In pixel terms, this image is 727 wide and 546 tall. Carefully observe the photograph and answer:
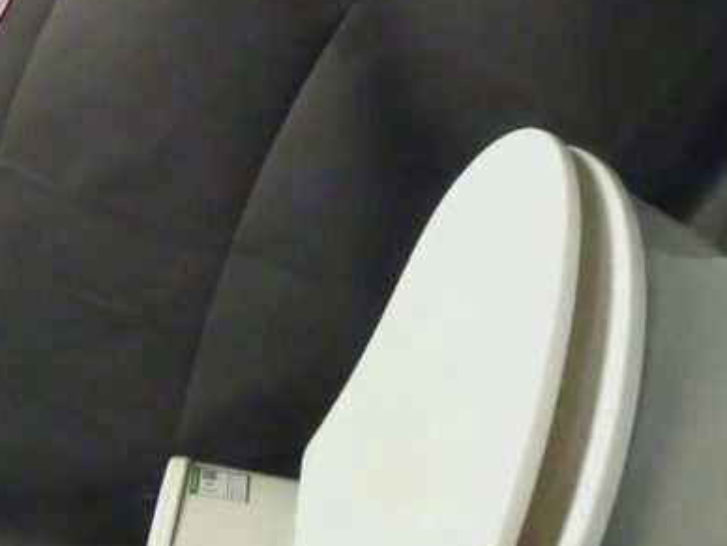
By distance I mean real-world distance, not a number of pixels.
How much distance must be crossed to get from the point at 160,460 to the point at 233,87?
2.070ft

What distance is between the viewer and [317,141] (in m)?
0.694

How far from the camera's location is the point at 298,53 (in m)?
0.649

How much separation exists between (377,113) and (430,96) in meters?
0.061

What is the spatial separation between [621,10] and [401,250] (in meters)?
0.413

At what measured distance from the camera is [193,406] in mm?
866

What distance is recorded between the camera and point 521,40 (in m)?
0.628

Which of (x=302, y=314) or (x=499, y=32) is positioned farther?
(x=302, y=314)

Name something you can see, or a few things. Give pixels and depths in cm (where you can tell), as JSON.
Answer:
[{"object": "white toilet lid", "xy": [443, 409]}, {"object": "black cloth wall", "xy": [443, 36], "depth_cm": 63.2}]

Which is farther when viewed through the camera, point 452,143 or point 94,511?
point 94,511

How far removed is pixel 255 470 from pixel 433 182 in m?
0.565

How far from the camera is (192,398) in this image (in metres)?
0.860

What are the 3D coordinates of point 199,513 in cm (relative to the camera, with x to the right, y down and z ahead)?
(-17.7, 24.7, 54.5)

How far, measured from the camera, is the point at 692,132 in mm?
659

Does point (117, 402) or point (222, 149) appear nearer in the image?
point (222, 149)

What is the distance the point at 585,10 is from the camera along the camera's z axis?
604mm

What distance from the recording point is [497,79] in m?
0.651

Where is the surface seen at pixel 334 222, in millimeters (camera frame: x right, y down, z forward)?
(-37, -69, 739)
